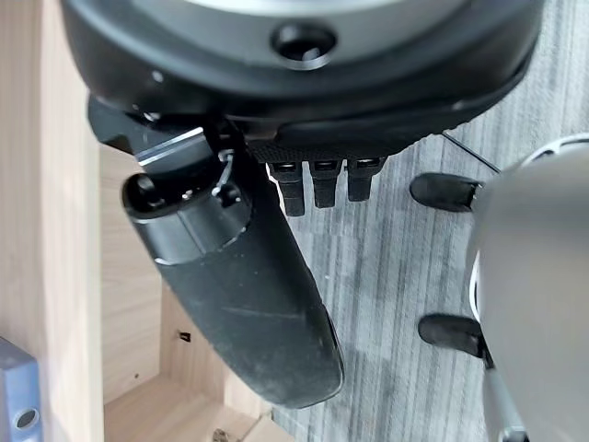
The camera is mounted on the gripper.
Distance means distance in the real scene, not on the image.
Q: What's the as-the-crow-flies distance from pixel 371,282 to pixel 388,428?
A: around 0.334 m
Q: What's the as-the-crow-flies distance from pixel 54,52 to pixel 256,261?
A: around 0.386 m
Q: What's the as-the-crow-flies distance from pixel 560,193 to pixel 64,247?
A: around 0.441 m
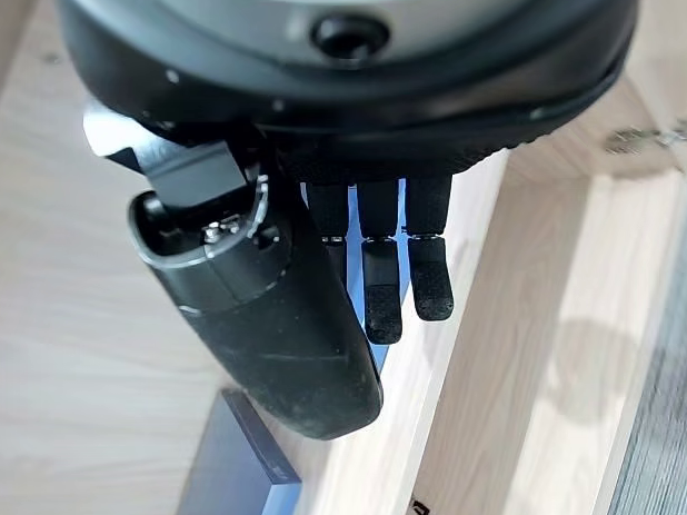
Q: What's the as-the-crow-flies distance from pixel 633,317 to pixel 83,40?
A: around 0.588 m
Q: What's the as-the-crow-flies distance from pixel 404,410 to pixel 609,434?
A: around 0.358 m
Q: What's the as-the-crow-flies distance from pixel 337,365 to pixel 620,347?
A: around 0.532 m
